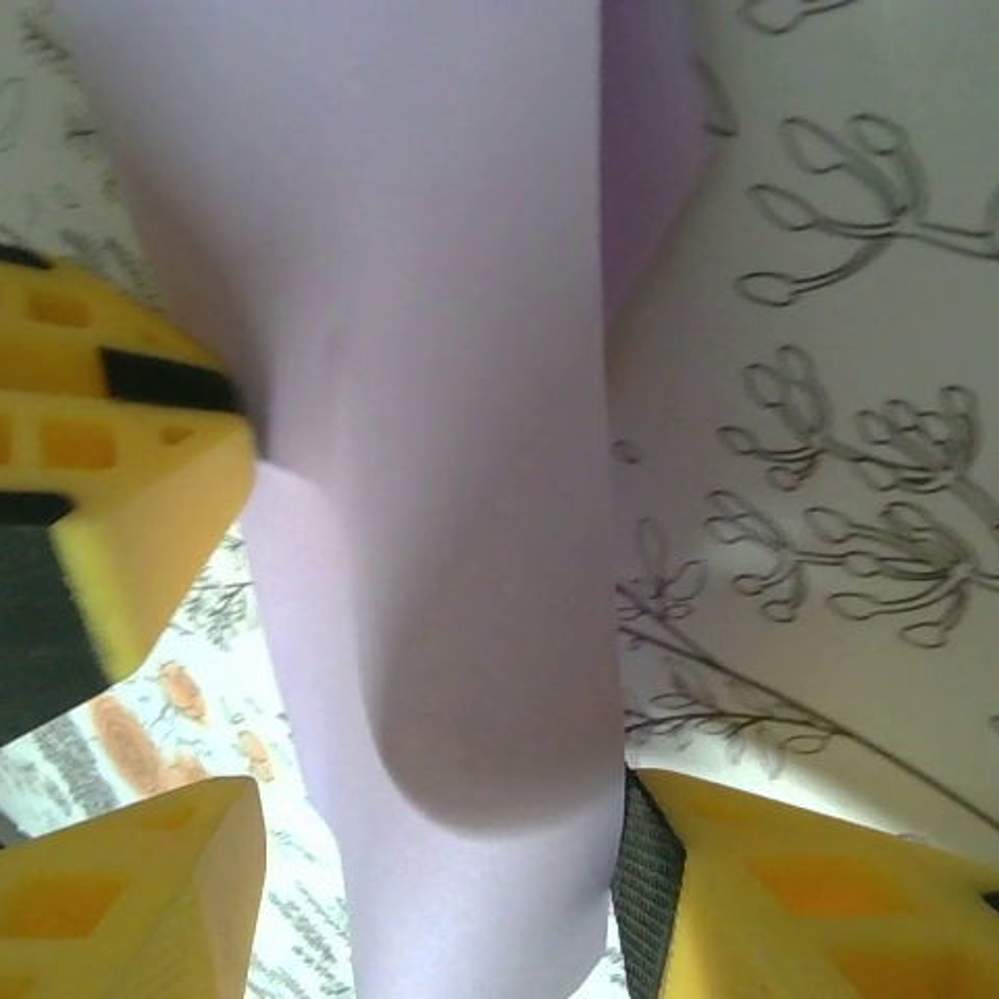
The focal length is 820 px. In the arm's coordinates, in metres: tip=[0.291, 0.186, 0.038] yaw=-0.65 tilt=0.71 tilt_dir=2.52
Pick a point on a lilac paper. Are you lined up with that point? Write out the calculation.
Lilac paper: pixel (379, 167)
Where the gripper would land if lowered vertically: (512, 740)
Offset right in the picture ≈ -0.029 m
Offset up in the picture ≈ 0.066 m
Picture right, in the arm's axes = (cos(yaw), sin(yaw)) = (cos(-0.65), sin(-0.65)) = (0.796, -0.605)
Picture up, in the arm's axes = (-sin(yaw), cos(yaw)) = (0.605, 0.796)
Move = offset right × picture right + offset up × picture up = -0.029 × (0.796, -0.605) + 0.066 × (0.605, 0.796) = (0.017, 0.070) m
Goal = tip + move = (0.291, 0.186) + (0.017, 0.070) = (0.308, 0.256) m
Distance to move = √(0.017² + 0.070²) = 0.072 m
Lined up (within 0.02 m)? 0.072 ≥ 0.02, so no
